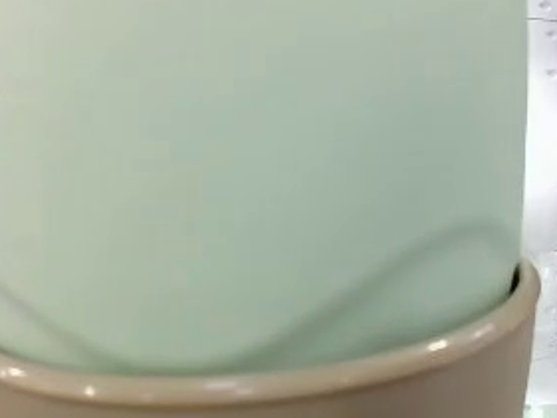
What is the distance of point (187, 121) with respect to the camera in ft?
0.212

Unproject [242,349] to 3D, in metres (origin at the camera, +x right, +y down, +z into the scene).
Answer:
(-0.003, 0.014, 0.068)

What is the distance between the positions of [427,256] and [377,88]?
0.059 feet

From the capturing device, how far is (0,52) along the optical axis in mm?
65

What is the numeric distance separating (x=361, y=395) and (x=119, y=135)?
34 millimetres

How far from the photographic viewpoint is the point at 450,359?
72 mm

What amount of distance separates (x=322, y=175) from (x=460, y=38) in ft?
0.069

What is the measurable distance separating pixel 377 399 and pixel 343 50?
3.3 cm

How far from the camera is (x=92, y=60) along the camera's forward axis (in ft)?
0.209

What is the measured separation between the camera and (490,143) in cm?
7.7

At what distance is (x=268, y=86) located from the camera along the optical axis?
0.212ft

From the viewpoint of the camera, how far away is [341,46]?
65mm

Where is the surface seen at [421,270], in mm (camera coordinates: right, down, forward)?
(15, 6, 73)

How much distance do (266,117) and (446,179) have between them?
0.021 m

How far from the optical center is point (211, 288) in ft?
0.221

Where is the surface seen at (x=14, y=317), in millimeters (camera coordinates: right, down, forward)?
(-29, 11, 74)

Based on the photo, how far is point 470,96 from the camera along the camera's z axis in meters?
0.074

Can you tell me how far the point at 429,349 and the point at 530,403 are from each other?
2.688 ft
